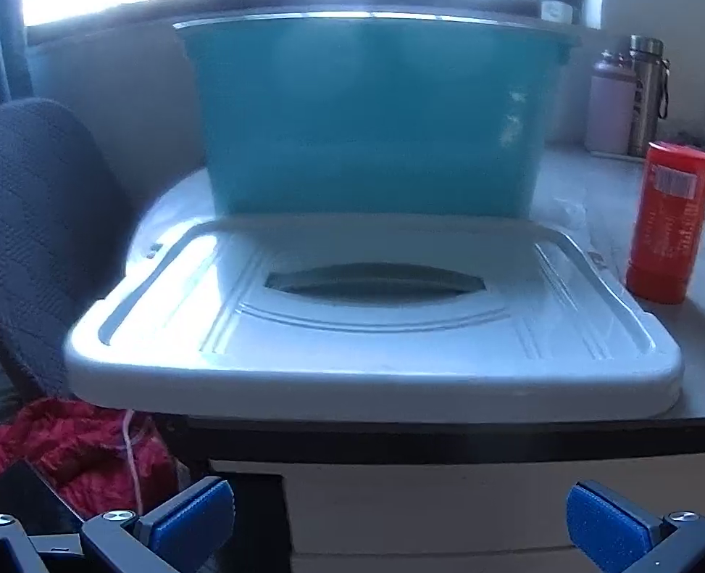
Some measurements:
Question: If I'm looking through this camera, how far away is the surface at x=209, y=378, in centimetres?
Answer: Its depth is about 22.3 centimetres.

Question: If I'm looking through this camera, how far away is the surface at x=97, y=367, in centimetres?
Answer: Its depth is about 22.7 centimetres.

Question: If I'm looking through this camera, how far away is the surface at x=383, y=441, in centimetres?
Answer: Its depth is about 22.6 centimetres.

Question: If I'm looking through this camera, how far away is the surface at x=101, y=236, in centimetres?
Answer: Its depth is about 90.6 centimetres.

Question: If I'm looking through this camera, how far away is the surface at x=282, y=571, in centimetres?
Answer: Its depth is about 31.6 centimetres.

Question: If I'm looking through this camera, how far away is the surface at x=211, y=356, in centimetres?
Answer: Its depth is about 23.7 centimetres.

